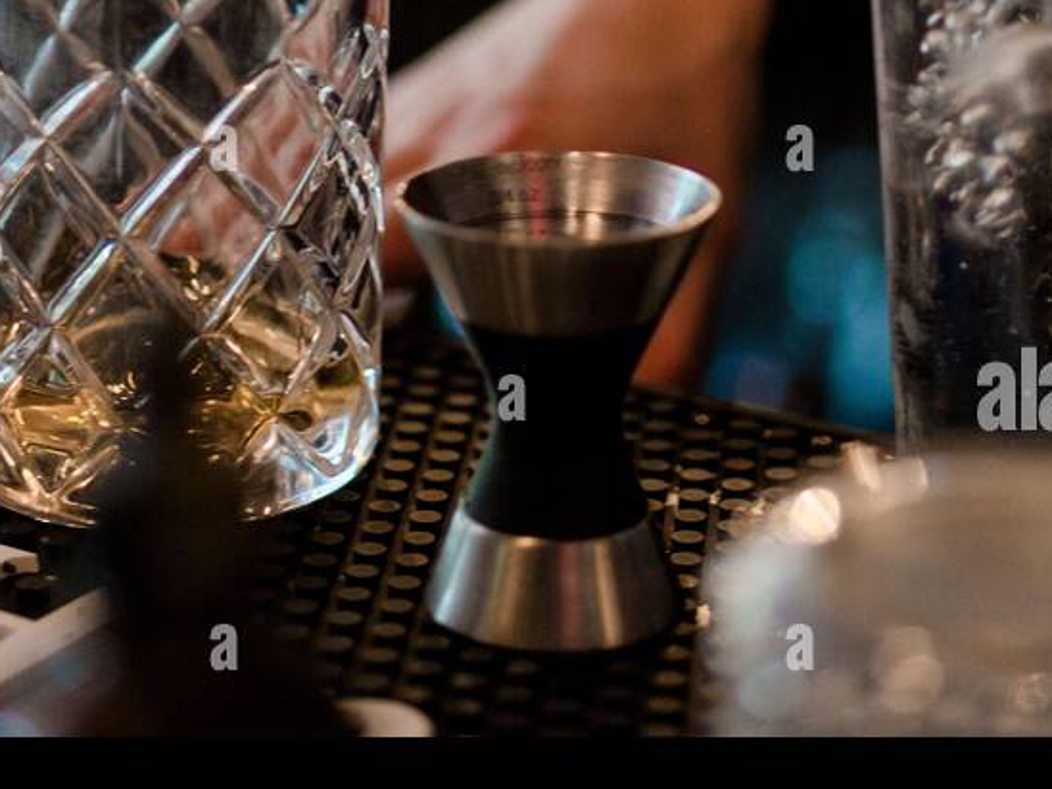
Determine whether the stainless steel jigger @ (557, 386) or the blurred glass in foreground @ (1006, 603) is closer to the camera. -> the blurred glass in foreground
What's the spatial distance between the blurred glass in foreground @ (1006, 603) and the tall drinking glass @ (158, 116)? -> 23.7 cm
What is the maximum extent of the stainless steel jigger @ (557, 386)? -> 9.3 cm
How far off is the tall drinking glass @ (158, 116) from whoever took this picture? -> 83.0 cm
